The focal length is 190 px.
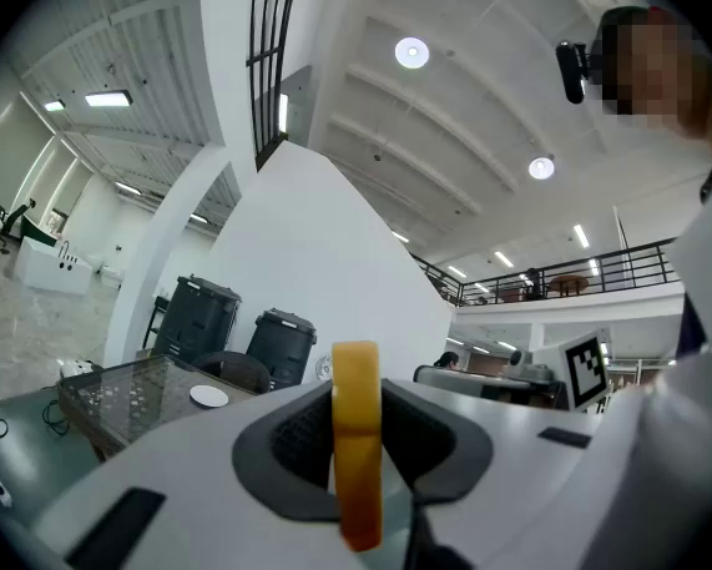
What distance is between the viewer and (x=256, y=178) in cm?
244.6

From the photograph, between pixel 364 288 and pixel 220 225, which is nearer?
pixel 364 288

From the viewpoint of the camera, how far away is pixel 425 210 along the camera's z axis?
22.039 ft

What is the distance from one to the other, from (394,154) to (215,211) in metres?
4.971

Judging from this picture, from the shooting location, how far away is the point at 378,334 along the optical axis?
2720mm

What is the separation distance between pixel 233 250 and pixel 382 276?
7.093 ft

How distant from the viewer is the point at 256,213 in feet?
7.793

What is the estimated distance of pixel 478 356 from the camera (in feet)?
25.456

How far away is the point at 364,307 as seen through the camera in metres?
2.712

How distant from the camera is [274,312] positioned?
1.687m

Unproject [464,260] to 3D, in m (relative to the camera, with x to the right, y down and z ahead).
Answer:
(4.459, -1.041, 7.128)

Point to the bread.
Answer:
[356, 439]

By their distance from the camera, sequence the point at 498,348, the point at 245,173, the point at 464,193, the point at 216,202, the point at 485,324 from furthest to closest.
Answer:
the point at 498,348
the point at 464,193
the point at 485,324
the point at 216,202
the point at 245,173

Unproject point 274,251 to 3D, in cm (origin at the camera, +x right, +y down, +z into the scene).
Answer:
(-108.8, -45.8, 239.0)

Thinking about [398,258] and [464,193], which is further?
[464,193]

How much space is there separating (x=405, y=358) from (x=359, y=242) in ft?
6.456

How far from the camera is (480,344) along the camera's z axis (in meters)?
7.239

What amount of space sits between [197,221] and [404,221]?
23.771 feet
